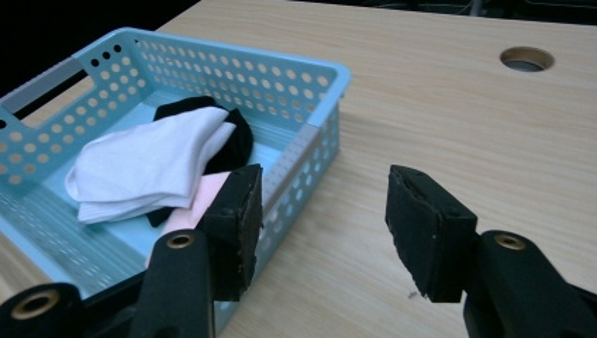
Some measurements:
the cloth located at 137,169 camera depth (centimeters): 26.5
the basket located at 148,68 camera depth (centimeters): 36.9
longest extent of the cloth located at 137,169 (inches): 5.5
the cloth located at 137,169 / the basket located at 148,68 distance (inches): 6.5
